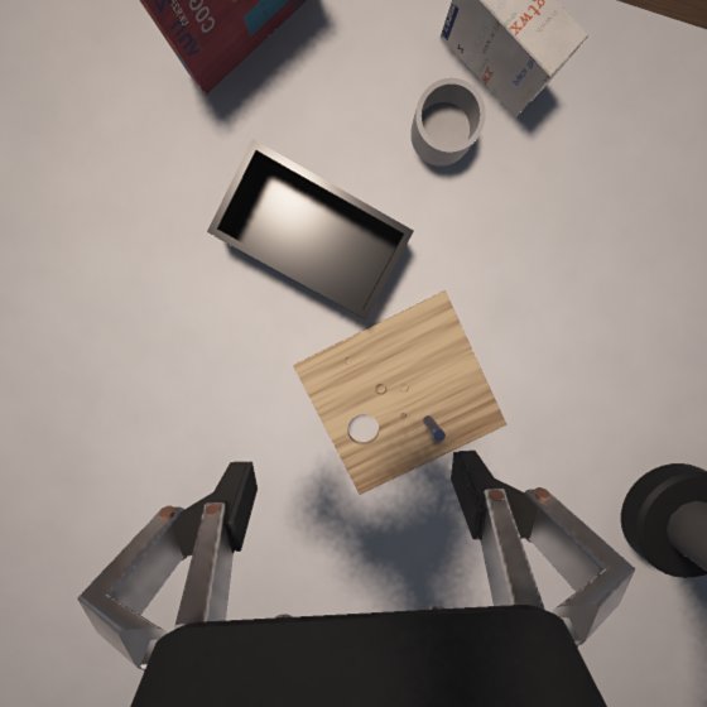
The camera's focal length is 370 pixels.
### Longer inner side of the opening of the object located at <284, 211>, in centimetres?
11.4

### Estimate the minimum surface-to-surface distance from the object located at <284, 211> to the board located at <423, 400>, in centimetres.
0.8

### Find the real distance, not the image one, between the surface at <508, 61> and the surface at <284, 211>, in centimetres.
18.0

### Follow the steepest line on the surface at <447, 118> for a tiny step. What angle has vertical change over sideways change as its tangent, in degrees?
0

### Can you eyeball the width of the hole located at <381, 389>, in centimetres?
0.9

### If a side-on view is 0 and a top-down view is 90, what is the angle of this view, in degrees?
84

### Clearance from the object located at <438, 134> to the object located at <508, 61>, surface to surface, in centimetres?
2.3

